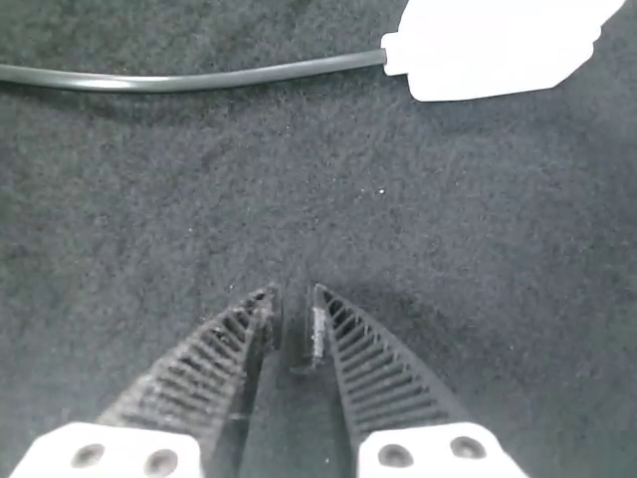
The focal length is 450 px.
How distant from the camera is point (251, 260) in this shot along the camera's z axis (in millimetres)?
141

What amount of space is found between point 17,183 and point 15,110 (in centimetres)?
2.2

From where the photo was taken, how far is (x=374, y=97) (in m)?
0.150

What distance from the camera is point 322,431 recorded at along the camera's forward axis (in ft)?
0.467

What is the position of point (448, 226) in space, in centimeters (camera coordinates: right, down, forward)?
(4.1, -0.4, 15.3)

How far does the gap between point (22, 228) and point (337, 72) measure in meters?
0.108

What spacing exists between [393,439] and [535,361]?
10.0 centimetres

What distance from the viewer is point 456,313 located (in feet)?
0.503

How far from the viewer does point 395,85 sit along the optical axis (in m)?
0.150

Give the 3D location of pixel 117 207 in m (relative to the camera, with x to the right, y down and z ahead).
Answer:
(-0.064, -0.010, 0.137)

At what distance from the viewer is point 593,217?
0.155m

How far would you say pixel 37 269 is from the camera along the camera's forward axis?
0.133 m

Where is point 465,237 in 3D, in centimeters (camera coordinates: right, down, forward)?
(4.7, -0.1, 15.3)

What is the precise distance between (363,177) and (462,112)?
0.040 meters

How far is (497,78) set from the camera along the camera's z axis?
143mm

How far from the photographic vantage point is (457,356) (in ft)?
0.503

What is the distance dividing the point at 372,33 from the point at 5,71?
113mm

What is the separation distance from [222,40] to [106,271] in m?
0.081
